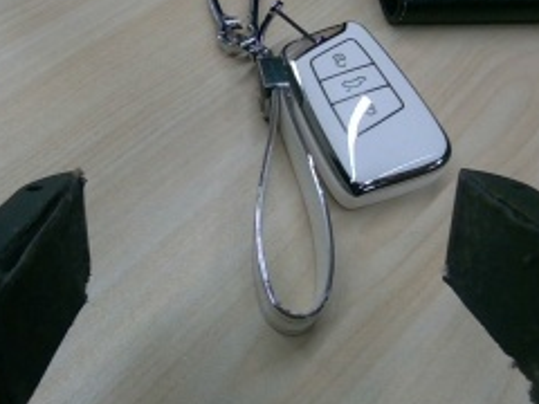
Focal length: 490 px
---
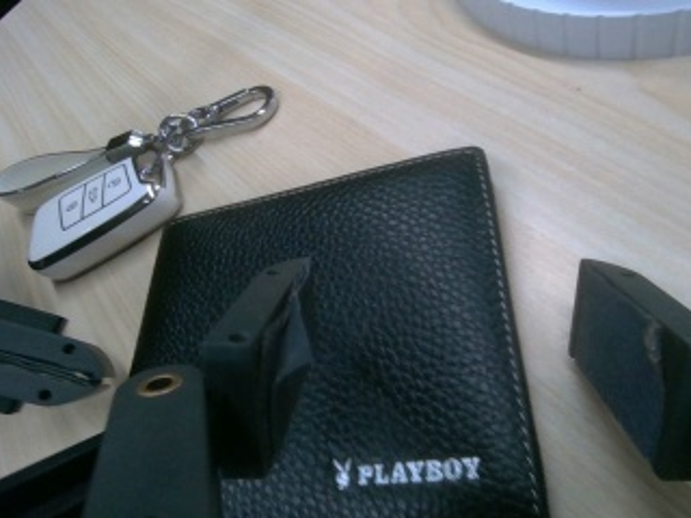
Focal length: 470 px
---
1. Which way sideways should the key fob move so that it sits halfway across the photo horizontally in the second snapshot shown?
right
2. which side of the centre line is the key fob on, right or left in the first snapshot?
right
